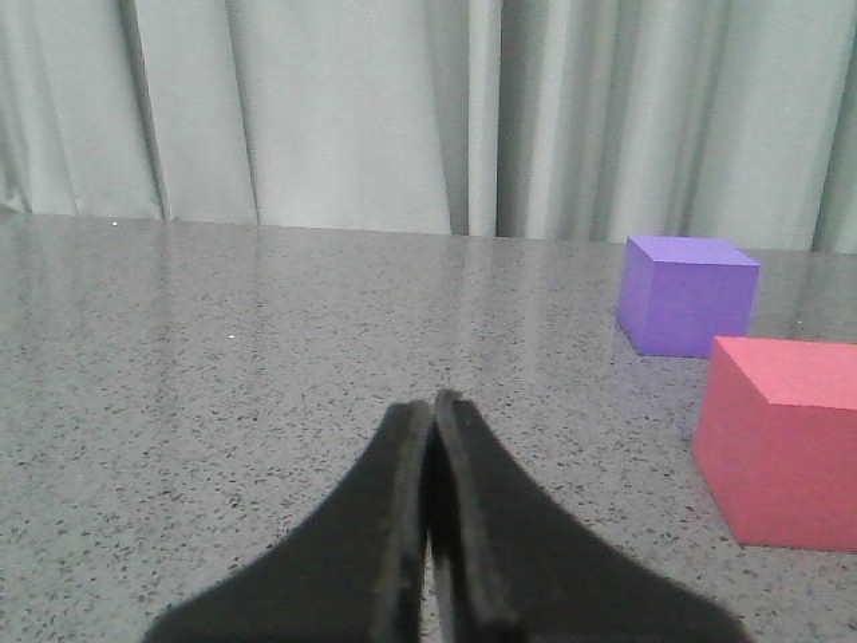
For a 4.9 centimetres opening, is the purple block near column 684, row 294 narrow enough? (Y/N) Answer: N
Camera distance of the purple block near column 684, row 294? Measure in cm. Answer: I'd estimate 38.4 centimetres.
